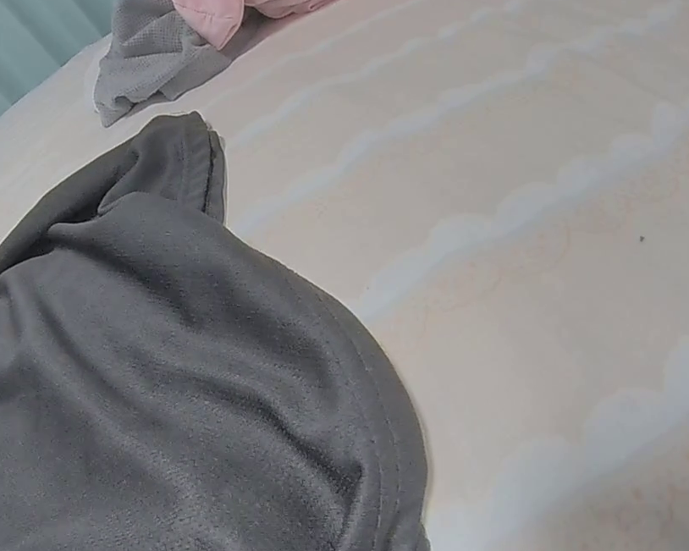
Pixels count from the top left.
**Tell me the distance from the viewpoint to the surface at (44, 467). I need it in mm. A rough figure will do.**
around 120 millimetres

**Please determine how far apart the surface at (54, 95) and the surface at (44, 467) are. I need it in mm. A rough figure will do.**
around 812 millimetres

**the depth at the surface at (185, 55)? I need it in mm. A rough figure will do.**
around 345 millimetres

